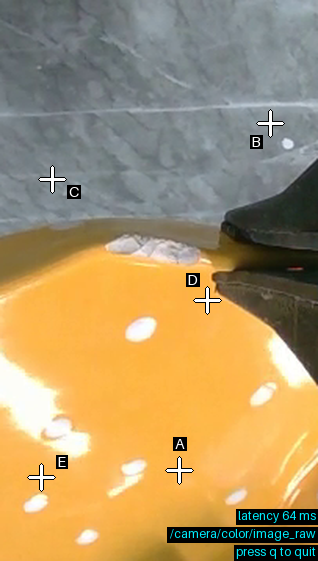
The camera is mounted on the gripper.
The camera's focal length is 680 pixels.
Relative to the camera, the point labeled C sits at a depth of thirty-two centimetres.
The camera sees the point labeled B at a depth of thirty centimetres.
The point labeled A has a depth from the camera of twenty-one centimetres.
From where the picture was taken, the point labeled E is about nineteen centimetres away.
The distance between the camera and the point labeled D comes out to sixteen centimetres.
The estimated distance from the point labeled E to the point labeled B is nineteen centimetres.
